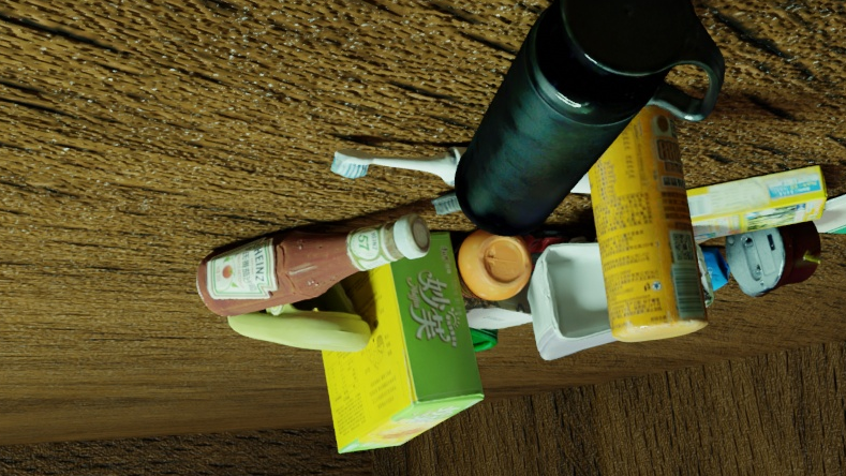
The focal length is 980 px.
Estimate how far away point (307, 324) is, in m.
0.86
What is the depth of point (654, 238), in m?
0.57
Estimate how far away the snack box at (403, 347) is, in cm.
91.7
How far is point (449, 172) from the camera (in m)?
0.65
